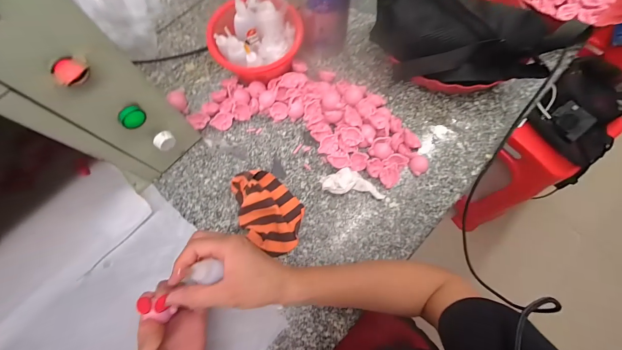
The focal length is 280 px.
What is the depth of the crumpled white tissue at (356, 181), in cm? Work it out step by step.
Endpoints: (321, 187), (385, 196)
Actual span ≈ 9.9 cm
Span in pixels = √((385 - 321)² + (196 - 187)²) = 65 px
Depth = focal length × actual span / span in pixels = 280 × 9.9 / 65 = 42.6 cm
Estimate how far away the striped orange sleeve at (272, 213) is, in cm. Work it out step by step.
Endpoints: (269, 172), (269, 254)
Actual span ≈ 12.4 cm
Span in pixels = 254 - 172 = 82 px
Depth = focal length × actual span / span in pixels = 280 × 12.4 / 82 = 42.3 cm
